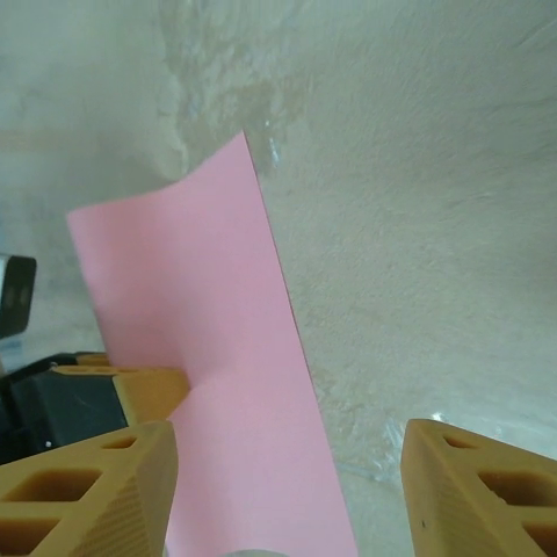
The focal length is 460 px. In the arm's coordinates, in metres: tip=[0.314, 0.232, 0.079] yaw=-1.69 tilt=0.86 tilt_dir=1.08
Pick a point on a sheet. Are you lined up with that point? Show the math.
Sheet: pixel (209, 324)
Spot straight below the gripper: (457, 358)
Error right in the image ≈ -0.136 m
Error up in the image ≈ -0.018 m (measured parallel to the ground, though from here the point appears above the landing spot)
Image right, in the arm's axes = (cos(yaw), sin(yaw)) = (cos(-1.69), sin(-1.69)) = (-0.119, -0.993)
Image up, in the arm's axes = (-sin(yaw), cos(yaw)) = (0.993, -0.119)
Move = error right · image right + error up · image up = -0.136 · (-0.119, -0.993) + (-0.018) · (0.993, -0.119) = (-0.002, 0.137) m
Target = tip + move = (0.314, 0.232) + (-0.002, 0.137) = (0.312, 0.369) m
Length of the move = √((-0.002)² + 0.137²) = 0.137 m
Lined up (within 0.02 m)? 0.137 ≥ 0.02, so no
